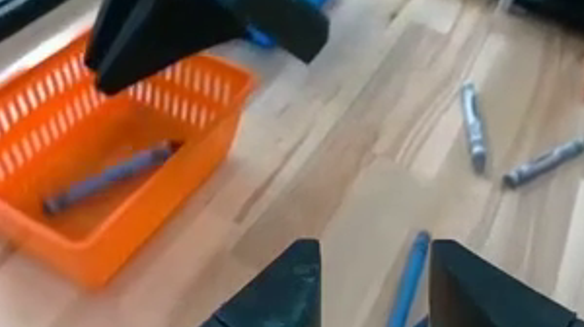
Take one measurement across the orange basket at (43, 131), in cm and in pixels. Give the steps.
Actual size ≈ 11.5 cm
Opposite edges: (30, 68), (176, 208)
Apparent size = √((176 − 30)² + (208 − 68)²) = 202 px
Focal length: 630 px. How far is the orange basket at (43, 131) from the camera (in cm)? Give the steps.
Distance = focal length × actual size ÷ apparent size = 630 × 11.5 ÷ 202 = 35.9 cm
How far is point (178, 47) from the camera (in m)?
0.303
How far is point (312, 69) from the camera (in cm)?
47.7
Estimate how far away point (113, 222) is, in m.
0.284
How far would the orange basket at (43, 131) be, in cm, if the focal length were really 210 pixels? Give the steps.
Distance = focal length × actual size ÷ apparent size = 210 × 11.5 ÷ 202 = 12.0 cm
